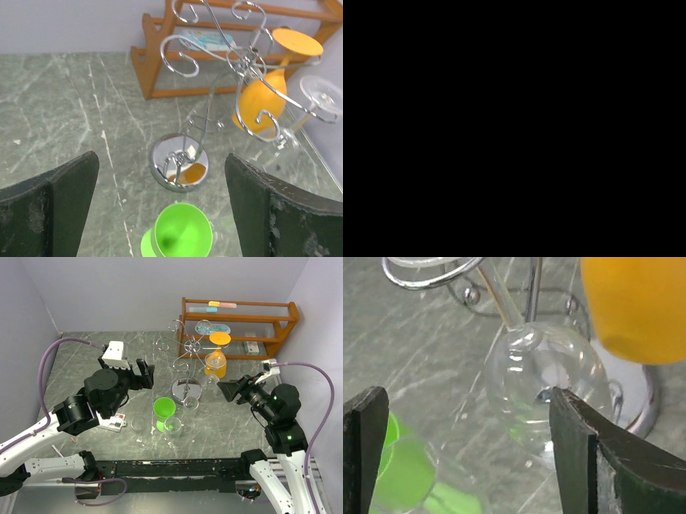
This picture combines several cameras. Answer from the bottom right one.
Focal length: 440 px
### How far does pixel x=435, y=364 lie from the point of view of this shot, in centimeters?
~62.3 cm

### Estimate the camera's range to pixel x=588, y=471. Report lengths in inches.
~3.7 in

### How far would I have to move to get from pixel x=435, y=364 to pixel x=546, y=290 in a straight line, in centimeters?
~18.8 cm

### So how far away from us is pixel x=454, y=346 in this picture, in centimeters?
~62.5 cm

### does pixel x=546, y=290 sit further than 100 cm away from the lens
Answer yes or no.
No

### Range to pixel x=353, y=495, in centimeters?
~11.0 cm

